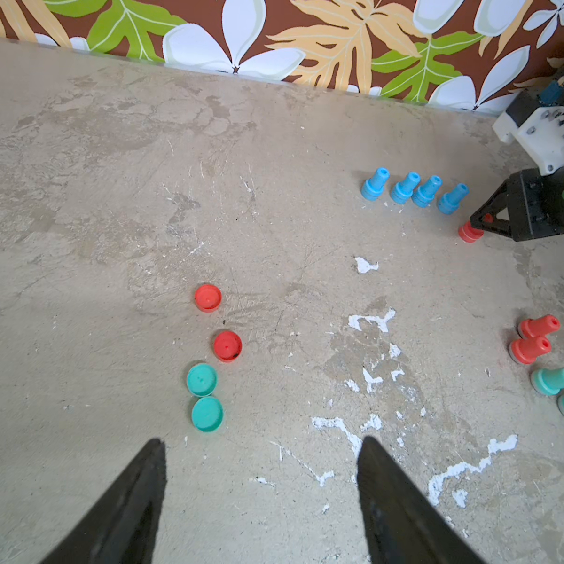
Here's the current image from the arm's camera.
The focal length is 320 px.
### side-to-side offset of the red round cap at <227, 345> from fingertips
3.5 cm to the left

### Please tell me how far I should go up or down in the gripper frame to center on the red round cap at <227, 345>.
9.8 cm down

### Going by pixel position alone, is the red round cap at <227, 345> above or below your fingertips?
above

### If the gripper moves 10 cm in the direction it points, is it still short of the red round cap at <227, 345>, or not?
yes

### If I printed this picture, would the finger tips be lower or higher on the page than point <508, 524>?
higher

